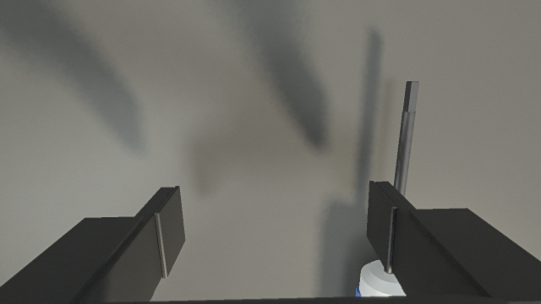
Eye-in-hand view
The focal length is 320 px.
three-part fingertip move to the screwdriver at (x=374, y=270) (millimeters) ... right: 39; down: 29; forward: 7
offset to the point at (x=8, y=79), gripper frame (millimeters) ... left: 98; up: 43; forward: 19
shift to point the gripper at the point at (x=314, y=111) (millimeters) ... right: 15; up: 31
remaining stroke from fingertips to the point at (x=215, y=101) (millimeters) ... 19
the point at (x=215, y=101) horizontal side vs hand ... left
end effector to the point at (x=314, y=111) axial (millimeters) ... 19
